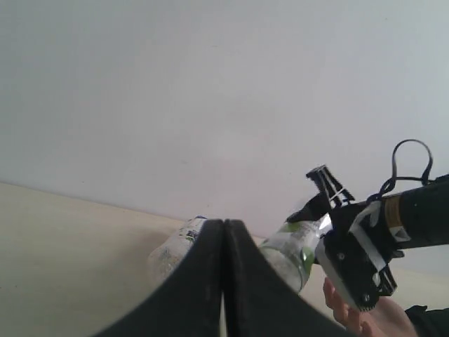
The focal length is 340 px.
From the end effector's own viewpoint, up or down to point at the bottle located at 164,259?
Down
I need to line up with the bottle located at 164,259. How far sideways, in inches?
Left by 3.3 inches
